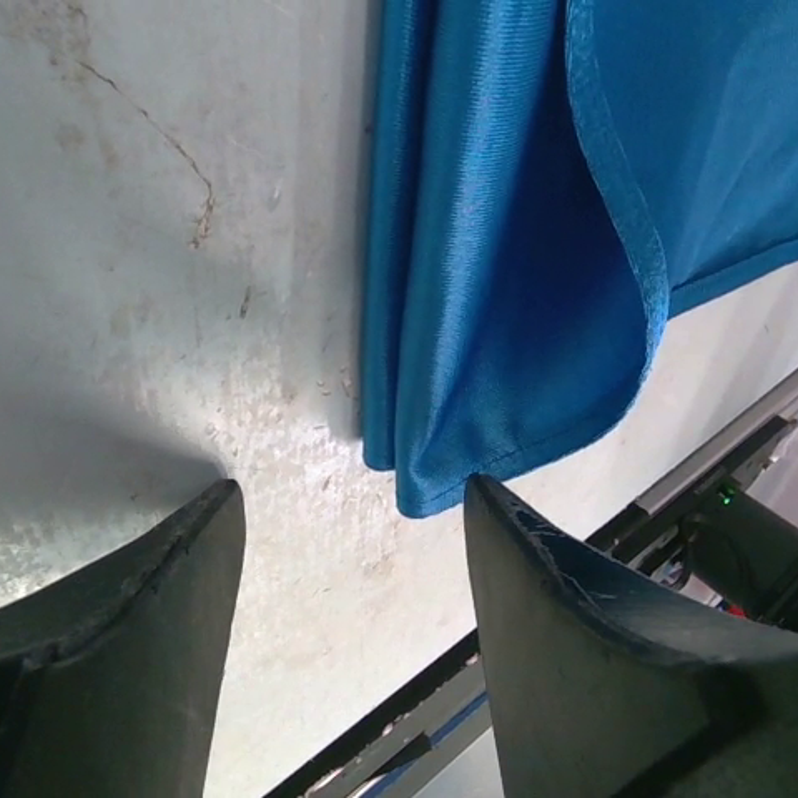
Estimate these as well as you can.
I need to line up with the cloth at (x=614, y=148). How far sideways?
Right by 2.1 in

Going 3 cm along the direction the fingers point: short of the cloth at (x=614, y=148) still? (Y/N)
Y

